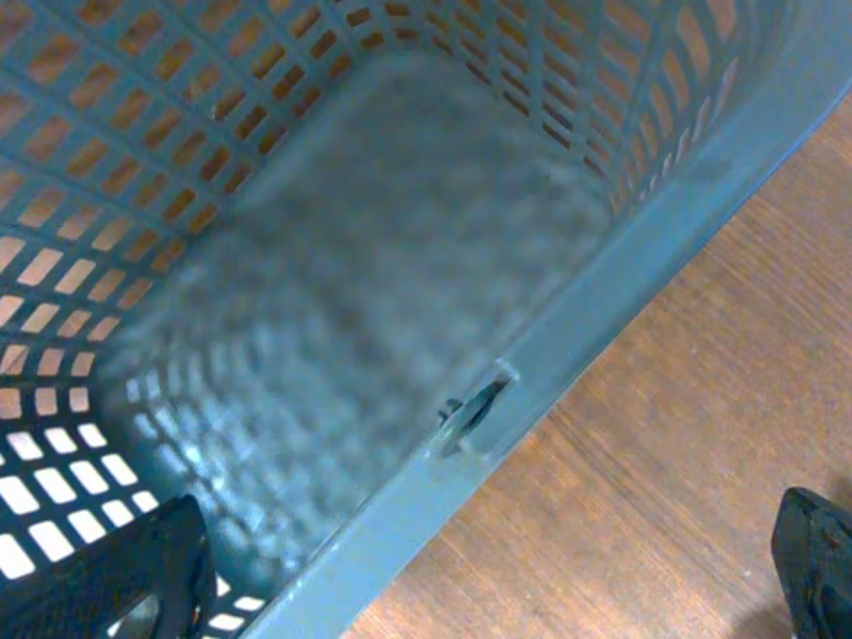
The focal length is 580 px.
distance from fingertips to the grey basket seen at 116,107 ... 311 mm
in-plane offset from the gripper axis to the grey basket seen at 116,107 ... 195 mm left / 42 mm up
